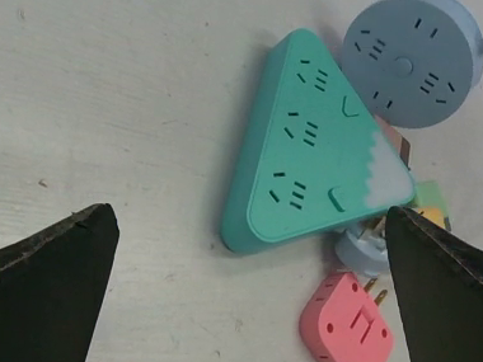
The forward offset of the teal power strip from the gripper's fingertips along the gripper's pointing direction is 101 mm.
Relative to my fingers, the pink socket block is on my right.
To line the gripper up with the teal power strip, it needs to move 36 mm to the right.
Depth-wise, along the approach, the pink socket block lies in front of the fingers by 34 mm.
